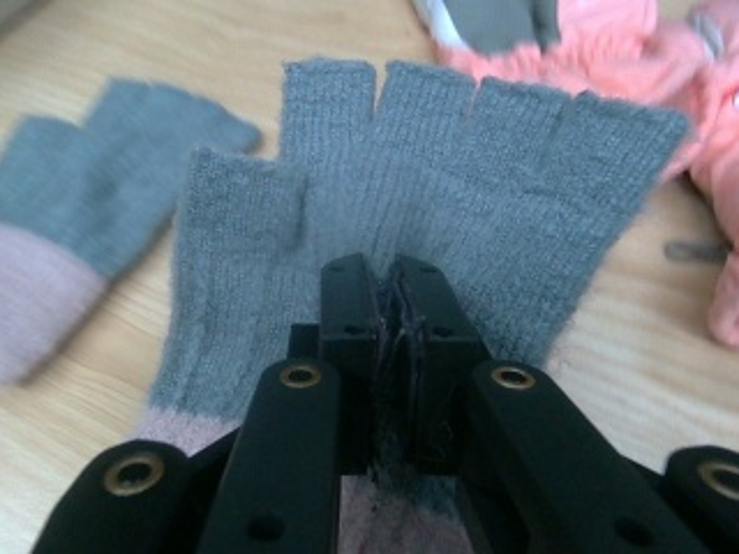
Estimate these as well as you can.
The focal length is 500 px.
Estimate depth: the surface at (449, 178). The camera is 0.111 meters from the surface at (449, 178).
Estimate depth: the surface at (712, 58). The camera is 0.223 meters from the surface at (712, 58).
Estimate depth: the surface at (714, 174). The camera is 0.206 meters from the surface at (714, 174).
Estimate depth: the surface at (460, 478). The camera is 0.076 meters from the surface at (460, 478).
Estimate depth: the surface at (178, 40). The camera is 0.281 meters from the surface at (178, 40).
